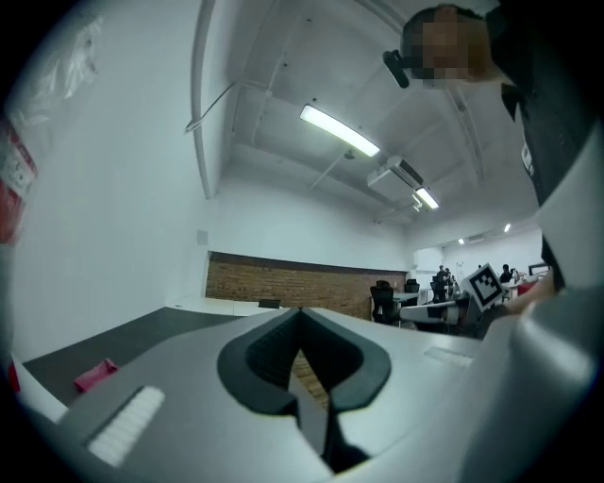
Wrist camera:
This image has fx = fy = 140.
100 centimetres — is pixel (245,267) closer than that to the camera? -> no
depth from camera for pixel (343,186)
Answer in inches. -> I'd say 109.3 inches.
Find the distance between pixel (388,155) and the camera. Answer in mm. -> I'd estimate 2076 millimetres.
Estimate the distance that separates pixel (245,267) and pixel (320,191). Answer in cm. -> The distance is about 207.4 centimetres.
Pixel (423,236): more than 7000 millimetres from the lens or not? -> no
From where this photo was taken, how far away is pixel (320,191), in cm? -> About 288.1 centimetres from the camera.
